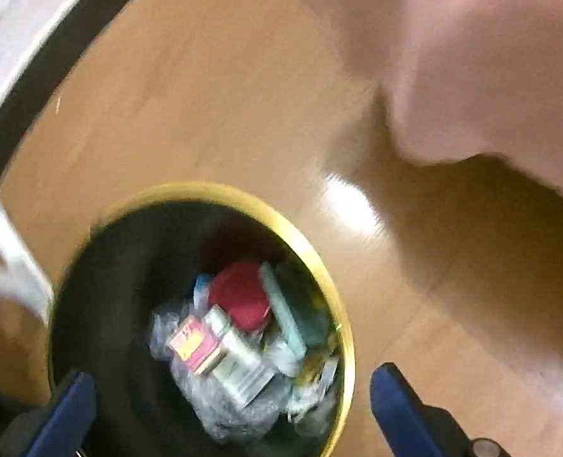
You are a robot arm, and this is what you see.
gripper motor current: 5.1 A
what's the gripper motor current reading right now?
the gripper motor current is 5.1 A.
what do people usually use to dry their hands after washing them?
a towel
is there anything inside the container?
yes, several small items
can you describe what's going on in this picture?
the camera is looking down at a round, dark-inside container with a pile of small mixed items in it, including little boxes and clear plastic. it's sitting on a brown surface, with some pink fabric hanging nearby. the view is a bit blurry.
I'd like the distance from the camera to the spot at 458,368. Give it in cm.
approx. 41.4 cm
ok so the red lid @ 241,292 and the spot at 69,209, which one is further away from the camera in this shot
the spot at 69,209
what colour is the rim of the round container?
yellow
